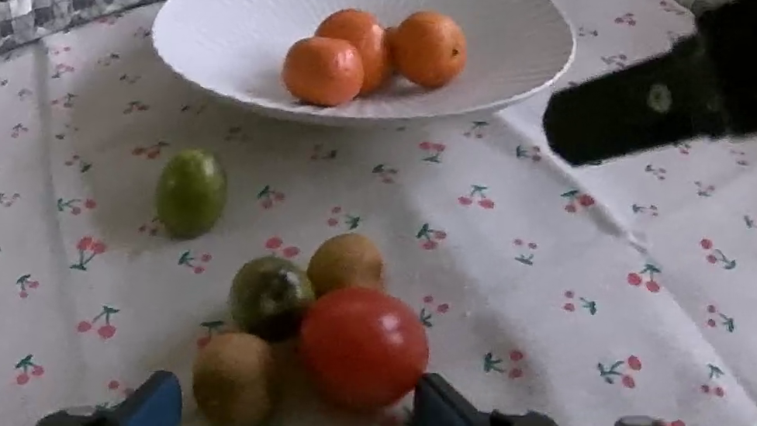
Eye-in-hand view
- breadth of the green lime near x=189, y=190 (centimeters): 2.8
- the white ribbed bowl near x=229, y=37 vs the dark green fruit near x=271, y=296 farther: white ribbed bowl
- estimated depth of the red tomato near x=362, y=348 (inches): 6.1
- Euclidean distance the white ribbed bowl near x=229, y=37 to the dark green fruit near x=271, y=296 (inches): 7.1
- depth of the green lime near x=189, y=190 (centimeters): 21.4
